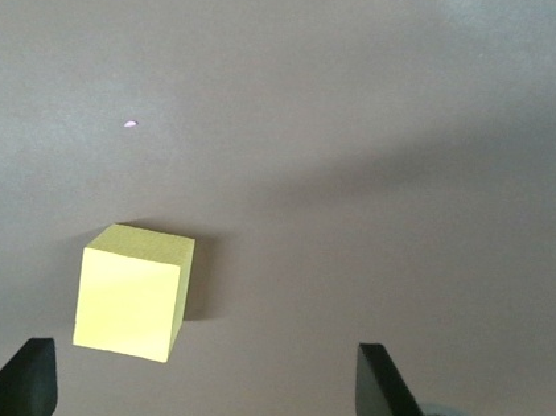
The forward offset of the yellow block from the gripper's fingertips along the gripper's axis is 14.0 cm.
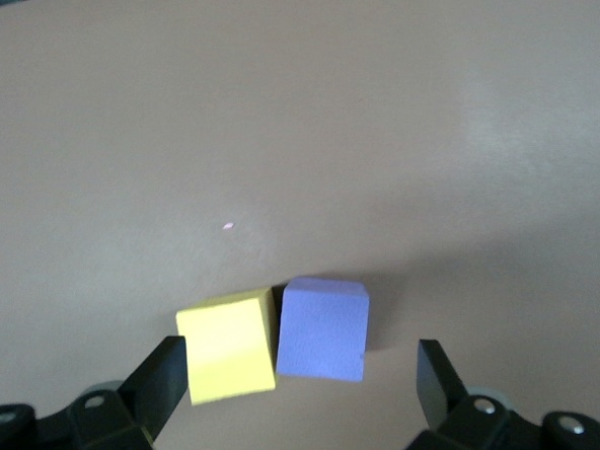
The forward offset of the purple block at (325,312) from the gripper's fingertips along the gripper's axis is 10.5 cm.
